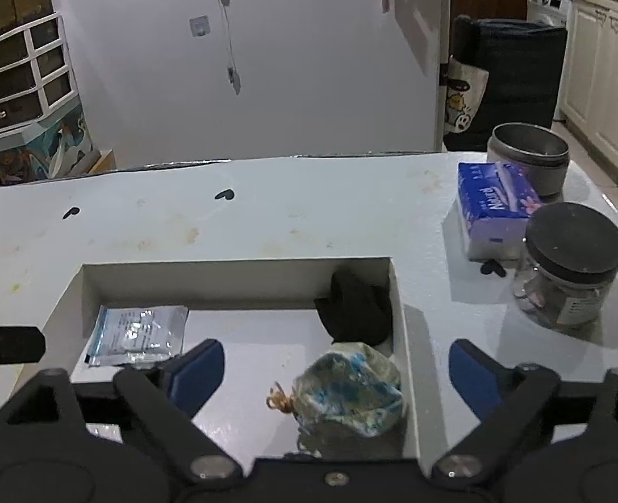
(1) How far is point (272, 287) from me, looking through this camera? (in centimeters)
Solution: 39.5
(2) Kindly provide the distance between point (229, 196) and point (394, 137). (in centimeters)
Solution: 80.4
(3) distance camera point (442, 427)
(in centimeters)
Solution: 28.7
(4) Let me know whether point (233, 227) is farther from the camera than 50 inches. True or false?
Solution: False.
